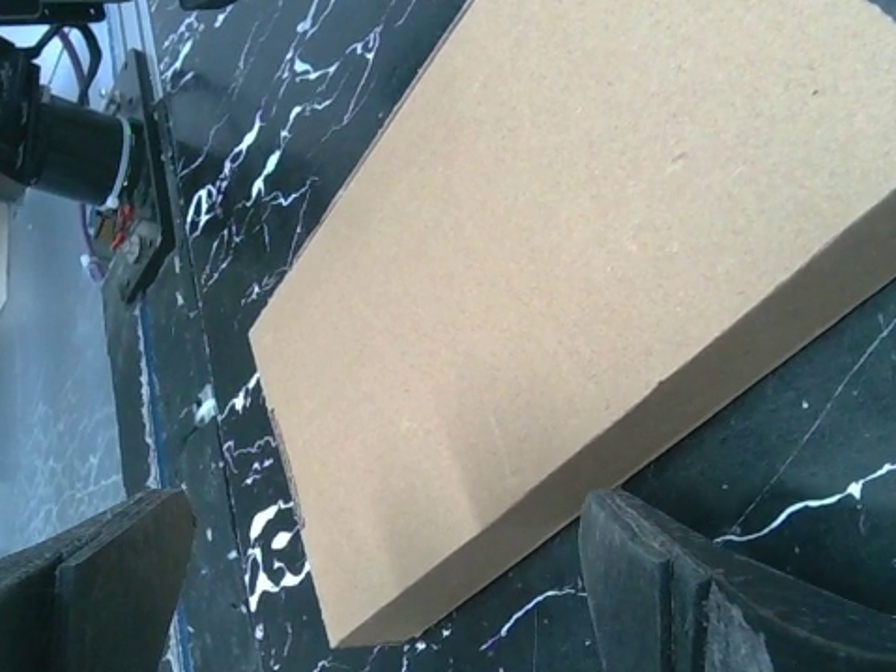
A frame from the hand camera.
The sideways correction needed to align the end effector with the cardboard at pixel <650, 171> is 5.9 centimetres to the right.
The axial distance from the jaws to the cardboard at pixel <650, 171> is 5.9 centimetres.
